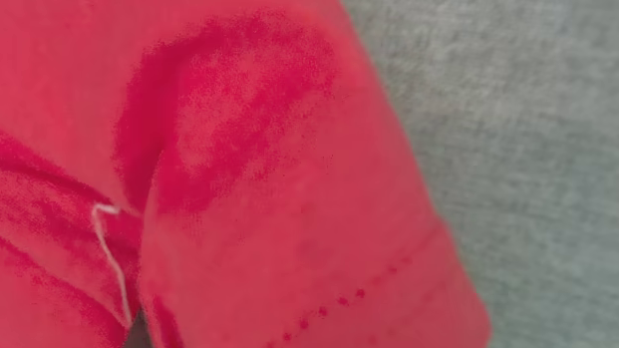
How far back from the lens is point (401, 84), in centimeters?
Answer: 8.8cm
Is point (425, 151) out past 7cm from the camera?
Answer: yes
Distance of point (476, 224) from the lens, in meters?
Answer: 0.088m
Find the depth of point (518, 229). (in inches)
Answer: 3.4in
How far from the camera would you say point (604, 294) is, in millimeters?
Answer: 85mm
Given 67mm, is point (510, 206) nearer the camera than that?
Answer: no
